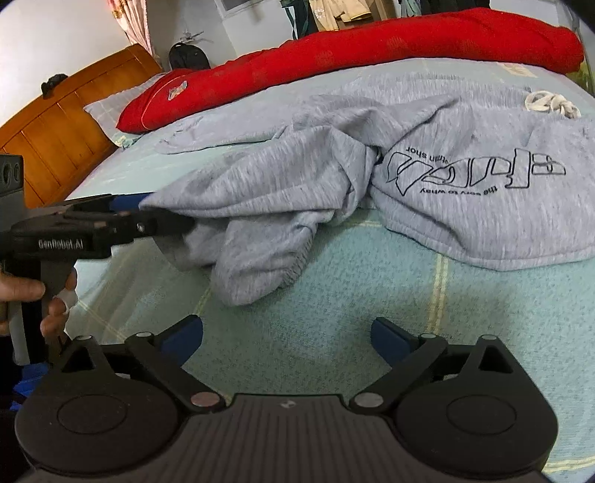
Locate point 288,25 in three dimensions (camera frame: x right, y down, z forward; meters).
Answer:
(0.002, -2.090, 1.867)

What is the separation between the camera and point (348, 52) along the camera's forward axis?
59.9cm

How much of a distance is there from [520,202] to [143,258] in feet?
1.097

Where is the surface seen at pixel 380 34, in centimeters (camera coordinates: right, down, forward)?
(25.1, -61.3, 55.2)

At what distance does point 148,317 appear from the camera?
0.711 feet

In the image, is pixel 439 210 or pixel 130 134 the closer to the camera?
pixel 439 210

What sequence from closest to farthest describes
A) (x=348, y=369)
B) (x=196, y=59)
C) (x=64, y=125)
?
(x=348, y=369)
(x=64, y=125)
(x=196, y=59)

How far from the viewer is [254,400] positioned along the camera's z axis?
0.063 m

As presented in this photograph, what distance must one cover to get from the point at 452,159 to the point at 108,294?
350mm

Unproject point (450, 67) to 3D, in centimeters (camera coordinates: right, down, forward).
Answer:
(38.2, -45.7, 46.8)

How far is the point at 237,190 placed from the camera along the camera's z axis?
0.160 metres

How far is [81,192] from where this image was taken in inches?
32.71

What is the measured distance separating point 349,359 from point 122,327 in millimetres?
204

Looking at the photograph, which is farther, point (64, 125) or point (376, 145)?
point (64, 125)

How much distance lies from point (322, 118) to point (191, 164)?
1.196 feet

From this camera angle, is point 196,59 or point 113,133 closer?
point 113,133

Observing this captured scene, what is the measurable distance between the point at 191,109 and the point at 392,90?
2.740 feet

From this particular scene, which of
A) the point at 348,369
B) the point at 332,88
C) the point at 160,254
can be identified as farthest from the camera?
the point at 332,88

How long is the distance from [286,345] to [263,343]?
0.048ft

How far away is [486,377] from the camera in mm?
62

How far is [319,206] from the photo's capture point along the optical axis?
6.76 inches

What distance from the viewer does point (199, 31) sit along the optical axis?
1767 mm

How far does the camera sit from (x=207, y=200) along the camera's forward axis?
16.0 cm
